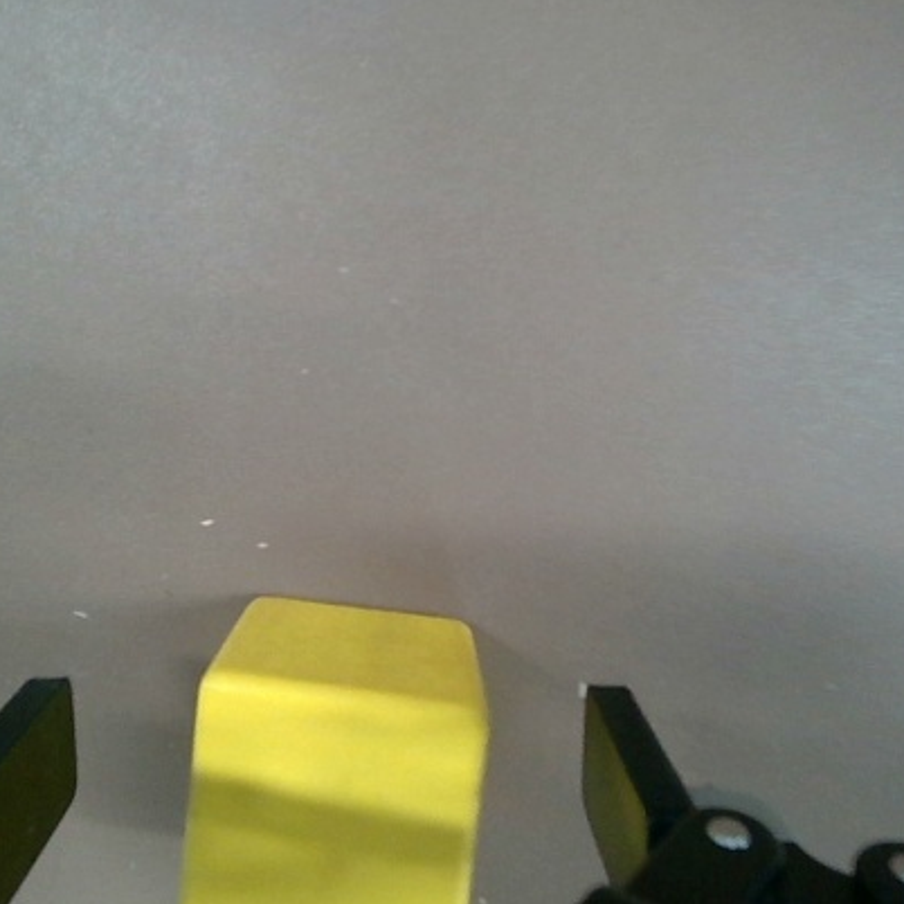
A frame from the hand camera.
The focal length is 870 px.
Prompt: I want to know the distance between the gripper fingertips and the yellow block. Round it.
Response: Roughly 2 cm.

